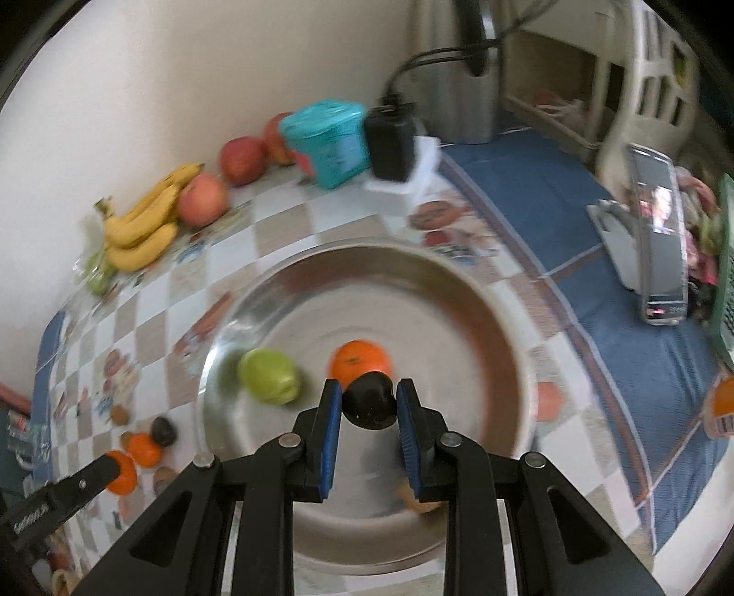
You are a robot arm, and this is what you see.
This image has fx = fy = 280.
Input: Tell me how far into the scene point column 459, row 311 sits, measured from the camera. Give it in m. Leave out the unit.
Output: 0.191
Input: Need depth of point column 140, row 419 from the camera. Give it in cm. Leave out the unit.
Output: 21.9
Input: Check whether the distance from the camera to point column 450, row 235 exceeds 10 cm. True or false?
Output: true
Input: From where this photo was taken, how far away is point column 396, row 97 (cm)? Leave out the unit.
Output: 17.6
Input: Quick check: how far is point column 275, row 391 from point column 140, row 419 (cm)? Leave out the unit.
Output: 20.1
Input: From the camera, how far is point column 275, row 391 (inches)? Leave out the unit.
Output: 7.0
